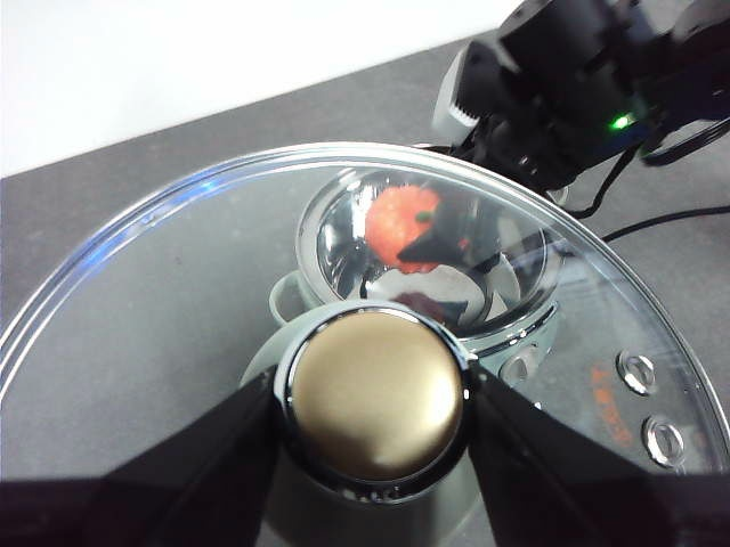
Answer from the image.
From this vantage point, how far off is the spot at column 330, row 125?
about 80.2 cm
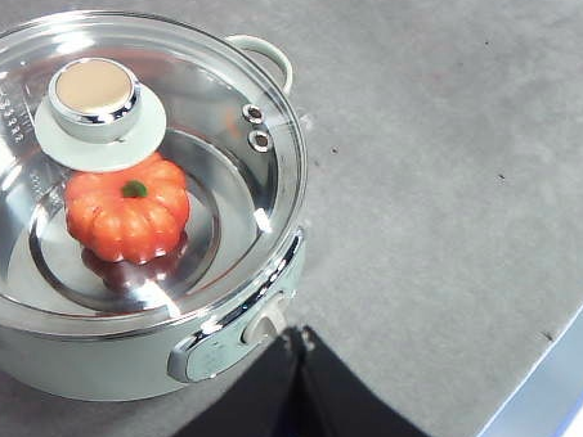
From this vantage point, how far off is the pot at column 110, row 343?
about 30.9 cm
